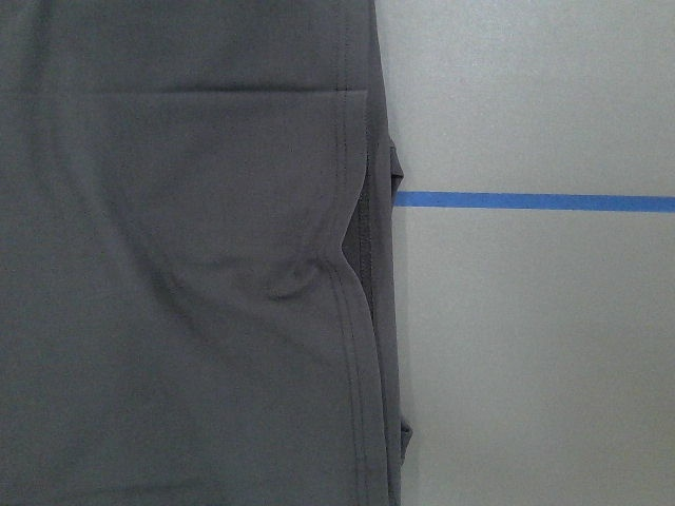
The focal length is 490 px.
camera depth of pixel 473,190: 32 cm
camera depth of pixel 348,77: 32 cm
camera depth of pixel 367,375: 32 cm
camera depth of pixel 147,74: 33 cm
